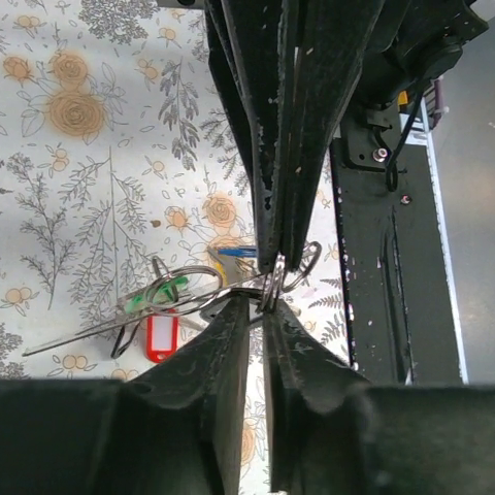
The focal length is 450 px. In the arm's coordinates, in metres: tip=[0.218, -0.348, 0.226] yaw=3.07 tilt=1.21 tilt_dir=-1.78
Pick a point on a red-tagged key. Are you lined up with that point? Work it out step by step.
Red-tagged key: pixel (162, 332)
Spot straight below the gripper: (161, 355)
Offset right in the image ≈ -0.002 m
Offset up in the image ≈ 0.016 m
Image right, in the arm's axes = (cos(yaw), sin(yaw)) = (cos(3.07), sin(3.07)) = (-0.997, 0.072)
Image up, in the arm's axes = (-sin(yaw), cos(yaw)) = (-0.072, -0.997)
Move = offset right · image right + offset up · image up = -0.002 · (-0.997, 0.072) + 0.016 · (-0.072, -0.997) = (0.001, -0.016) m
Target = tip + move = (0.218, -0.348) + (0.001, -0.016) = (0.219, -0.364) m
Distance to move = √(0.001² + (-0.016)²) = 0.016 m
Lined up (within 0.02 m)? 0.016 < 0.02, so yes
